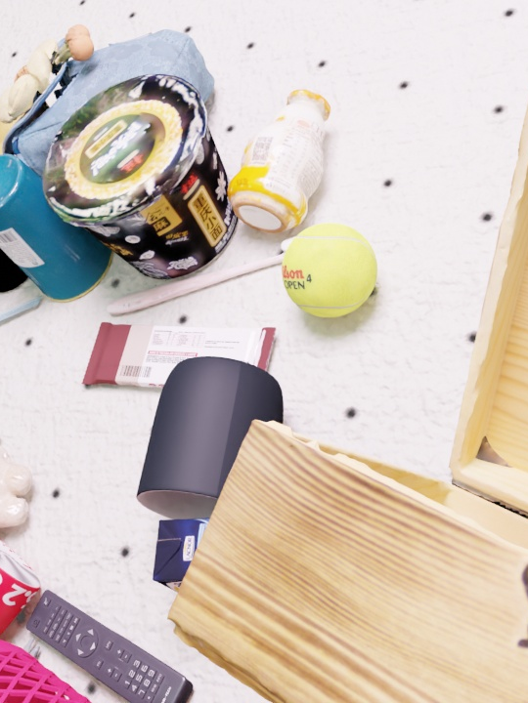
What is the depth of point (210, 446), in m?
0.561
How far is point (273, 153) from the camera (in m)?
0.654
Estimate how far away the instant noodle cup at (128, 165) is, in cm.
70.3
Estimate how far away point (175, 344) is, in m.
0.676
